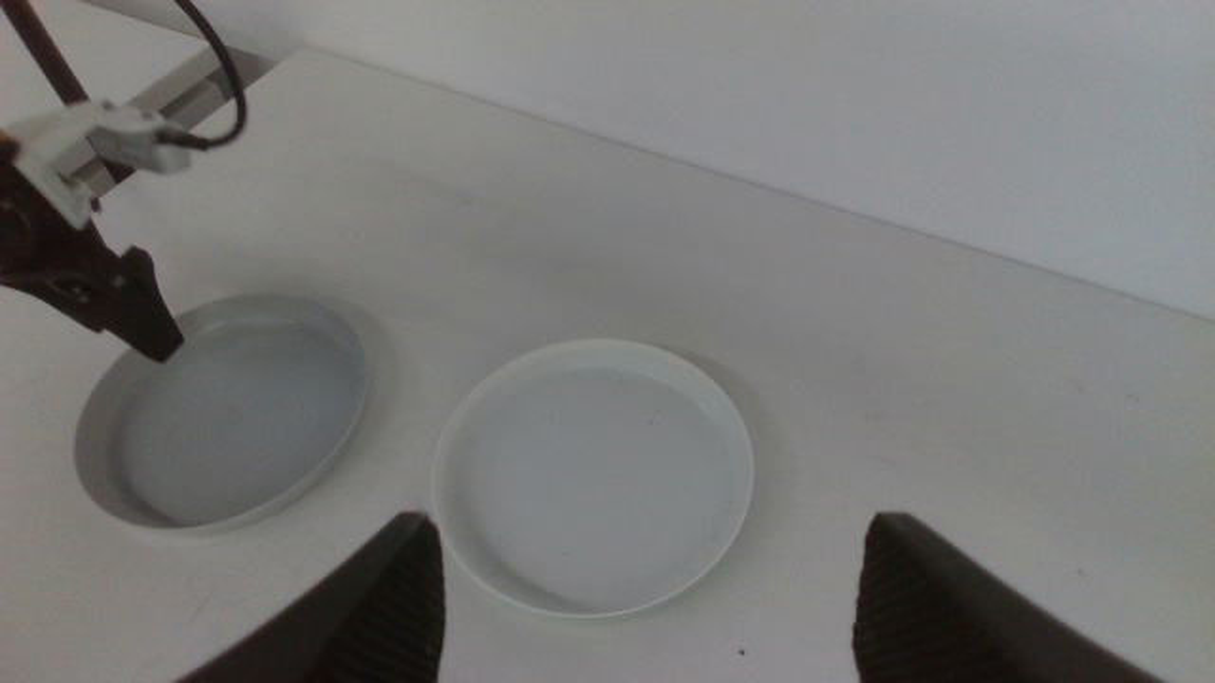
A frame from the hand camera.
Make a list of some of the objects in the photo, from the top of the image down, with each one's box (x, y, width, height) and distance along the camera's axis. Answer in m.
- white plate: [76, 296, 292, 235]; 0.577 m
- white plate: [433, 340, 321, 278]; 0.518 m

